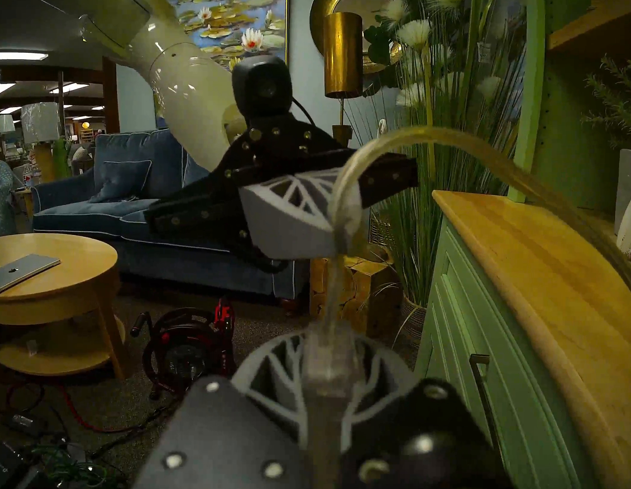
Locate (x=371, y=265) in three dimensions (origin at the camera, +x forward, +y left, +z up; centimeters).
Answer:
(133.1, -25.8, -9.5)

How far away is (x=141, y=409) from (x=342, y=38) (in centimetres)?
192.7

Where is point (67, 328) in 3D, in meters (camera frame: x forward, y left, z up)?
(1.174, 1.141, -0.380)

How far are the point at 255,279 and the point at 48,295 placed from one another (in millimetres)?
850

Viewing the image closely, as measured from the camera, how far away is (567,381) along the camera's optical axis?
4.75 inches

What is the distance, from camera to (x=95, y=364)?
99.6cm

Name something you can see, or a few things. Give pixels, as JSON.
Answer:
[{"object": "clear switch", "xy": [328, 368]}]

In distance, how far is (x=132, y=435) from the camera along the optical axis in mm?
821

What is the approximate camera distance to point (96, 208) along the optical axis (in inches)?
66.26

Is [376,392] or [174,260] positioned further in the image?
[174,260]

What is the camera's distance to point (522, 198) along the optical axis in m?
0.533

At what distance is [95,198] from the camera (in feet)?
6.471

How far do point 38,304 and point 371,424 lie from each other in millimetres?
1189

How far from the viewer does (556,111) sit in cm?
47.1

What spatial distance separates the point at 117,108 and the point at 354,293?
9.477ft

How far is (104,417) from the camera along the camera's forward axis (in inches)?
34.34

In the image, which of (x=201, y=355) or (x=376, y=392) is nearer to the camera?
(x=376, y=392)
